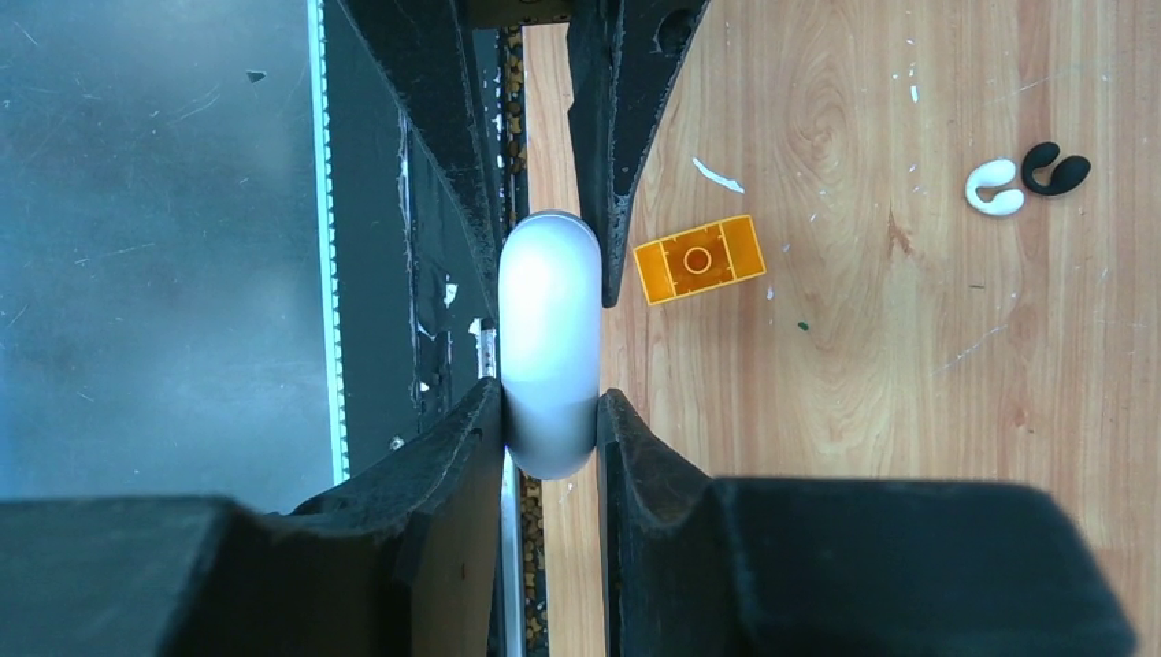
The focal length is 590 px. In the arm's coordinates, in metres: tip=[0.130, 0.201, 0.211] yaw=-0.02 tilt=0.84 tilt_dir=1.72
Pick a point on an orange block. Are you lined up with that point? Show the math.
Orange block: pixel (703, 259)
Where the gripper would land if lowered straight down: (551, 396)
Offset right in the image ≈ 0.040 m
Offset up in the image ≈ 0.043 m
Image right, in the arm's axes = (cos(yaw), sin(yaw)) = (cos(-0.02), sin(-0.02)) = (1.000, -0.020)
Image up, in the arm's axes = (-sin(yaw), cos(yaw)) = (0.020, 1.000)
Move = offset right × image right + offset up × image up = 0.040 × (1.000, -0.020) + 0.043 × (0.020, 1.000) = (0.041, 0.042) m
Target = tip + move = (0.130, 0.201) + (0.041, 0.042) = (0.171, 0.243) m
Distance to move = √(0.041² + 0.042²) = 0.059 m
Lined up (within 0.02 m)? 0.059 ≥ 0.02, so no
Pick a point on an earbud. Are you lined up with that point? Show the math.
Earbud: pixel (1069, 171)
Where the gripper would land if lowered straight down: (551, 396)
Offset right in the image ≈ 0.213 m
Offset up in the image ≈ 0.082 m
Image right, in the arm's axes = (cos(yaw), sin(yaw)) = (cos(-0.02), sin(-0.02)) = (1.000, -0.020)
Image up, in the arm's axes = (-sin(yaw), cos(yaw)) = (0.020, 1.000)
Move = offset right × image right + offset up × image up = 0.213 × (1.000, -0.020) + 0.082 × (0.020, 1.000) = (0.215, 0.078) m
Target = tip + move = (0.130, 0.201) + (0.215, 0.078) = (0.345, 0.279) m
Distance to move = √(0.215² + 0.078²) = 0.229 m
Lined up (within 0.02 m)? 0.229 ≥ 0.02, so no
